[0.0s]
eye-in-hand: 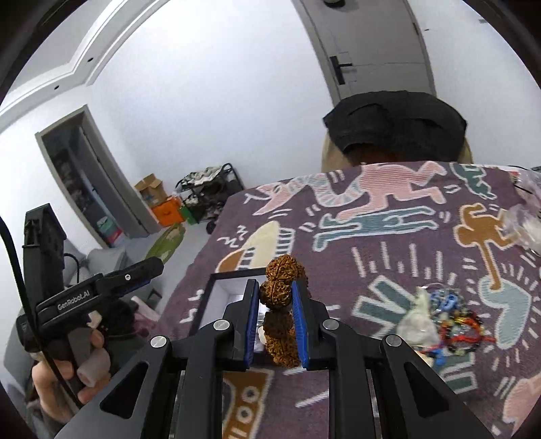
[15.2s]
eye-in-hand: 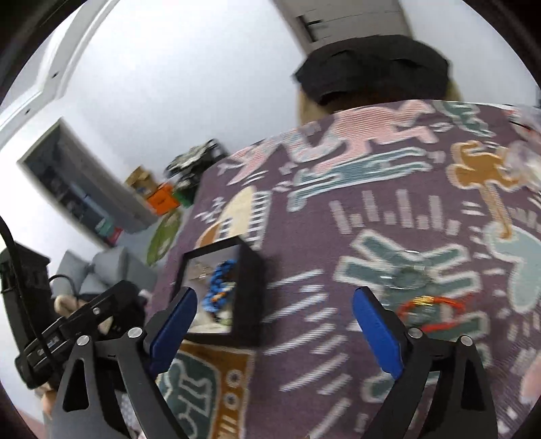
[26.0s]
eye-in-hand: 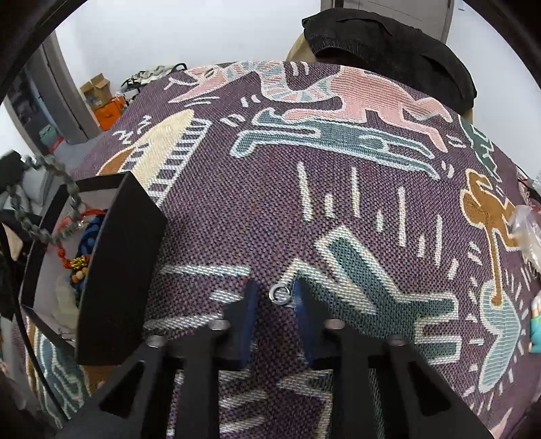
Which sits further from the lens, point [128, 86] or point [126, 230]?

point [128, 86]

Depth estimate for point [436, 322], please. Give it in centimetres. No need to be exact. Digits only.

11

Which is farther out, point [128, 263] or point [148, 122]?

point [148, 122]

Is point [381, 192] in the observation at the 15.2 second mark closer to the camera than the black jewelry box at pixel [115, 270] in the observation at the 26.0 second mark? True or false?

false

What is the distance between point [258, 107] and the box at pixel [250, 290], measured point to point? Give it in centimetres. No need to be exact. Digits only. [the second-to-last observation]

165

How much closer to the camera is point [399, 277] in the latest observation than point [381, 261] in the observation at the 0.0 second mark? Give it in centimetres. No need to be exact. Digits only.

15

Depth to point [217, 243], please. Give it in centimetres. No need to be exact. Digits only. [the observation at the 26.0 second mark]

14

